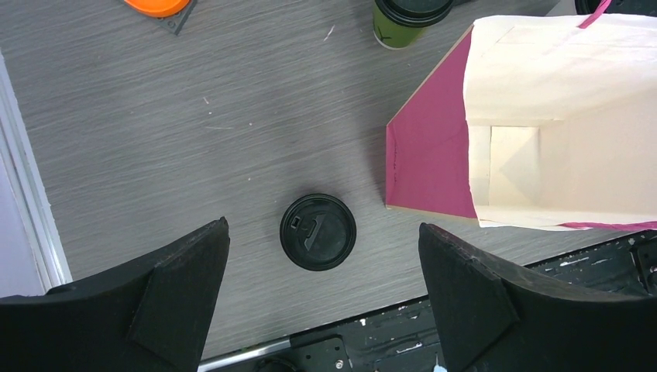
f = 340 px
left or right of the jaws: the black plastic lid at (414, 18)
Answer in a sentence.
Horizontally, the black plastic lid at (414, 18) is offset from the gripper to the right.

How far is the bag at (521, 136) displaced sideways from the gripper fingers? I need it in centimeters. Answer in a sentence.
Measured sideways from the fingers, the position of the bag at (521, 136) is 26.3 cm to the right.

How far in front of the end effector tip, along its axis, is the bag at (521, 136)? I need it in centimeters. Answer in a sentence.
In the pointing direction, the distance still to close between the jaws and the bag at (521, 136) is 26.0 cm.

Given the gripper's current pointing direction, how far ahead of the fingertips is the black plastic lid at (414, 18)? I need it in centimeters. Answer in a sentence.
For the fingertips to be even with the black plastic lid at (414, 18), the arm must advance 26.5 cm.

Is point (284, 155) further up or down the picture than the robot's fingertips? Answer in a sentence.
In the picture, point (284, 155) appears further up.

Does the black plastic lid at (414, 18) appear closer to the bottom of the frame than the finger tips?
No.

